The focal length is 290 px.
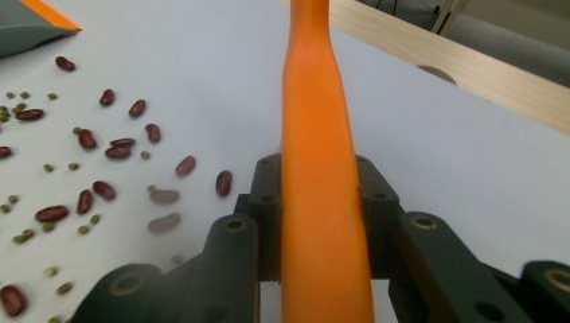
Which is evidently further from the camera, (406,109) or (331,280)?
(406,109)

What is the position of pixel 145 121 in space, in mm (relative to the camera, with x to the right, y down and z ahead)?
(-95, -28, 200)

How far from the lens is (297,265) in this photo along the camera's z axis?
7.0 centimetres

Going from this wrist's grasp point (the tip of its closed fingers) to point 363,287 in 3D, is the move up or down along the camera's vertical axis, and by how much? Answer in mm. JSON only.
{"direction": "down", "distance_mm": 21}

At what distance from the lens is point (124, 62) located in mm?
233

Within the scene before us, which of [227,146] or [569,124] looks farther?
[569,124]

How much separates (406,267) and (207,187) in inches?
5.20

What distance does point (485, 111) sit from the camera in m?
0.230

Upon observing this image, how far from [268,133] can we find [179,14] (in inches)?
6.61

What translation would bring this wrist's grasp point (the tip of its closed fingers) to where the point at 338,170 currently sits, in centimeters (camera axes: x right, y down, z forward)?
(0.6, -0.6, -3.3)

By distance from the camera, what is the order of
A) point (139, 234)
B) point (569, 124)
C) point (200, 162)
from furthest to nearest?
1. point (569, 124)
2. point (200, 162)
3. point (139, 234)

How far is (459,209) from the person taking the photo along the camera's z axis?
179 millimetres

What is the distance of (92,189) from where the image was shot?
169mm

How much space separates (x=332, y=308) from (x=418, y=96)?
21.4 cm

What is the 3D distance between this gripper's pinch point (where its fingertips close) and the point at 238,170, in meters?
0.080

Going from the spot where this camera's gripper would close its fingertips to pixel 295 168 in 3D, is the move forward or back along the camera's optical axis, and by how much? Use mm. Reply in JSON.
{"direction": "back", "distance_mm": 32}

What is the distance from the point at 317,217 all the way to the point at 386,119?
0.164m

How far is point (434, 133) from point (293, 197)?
0.571 feet

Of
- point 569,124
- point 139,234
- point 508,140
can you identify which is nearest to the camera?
point 139,234

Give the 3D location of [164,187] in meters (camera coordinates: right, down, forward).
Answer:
(-0.071, 0.015, 0.173)

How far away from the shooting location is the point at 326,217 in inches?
2.96

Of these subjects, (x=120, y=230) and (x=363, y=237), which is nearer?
(x=363, y=237)

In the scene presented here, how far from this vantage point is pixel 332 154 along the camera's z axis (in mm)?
79

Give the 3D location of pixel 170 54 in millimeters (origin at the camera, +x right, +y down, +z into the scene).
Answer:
(-95, -90, 243)

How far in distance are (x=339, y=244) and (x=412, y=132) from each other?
0.546 feet

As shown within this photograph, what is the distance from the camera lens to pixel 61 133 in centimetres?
19.0

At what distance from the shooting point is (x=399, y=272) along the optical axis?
0.225 feet
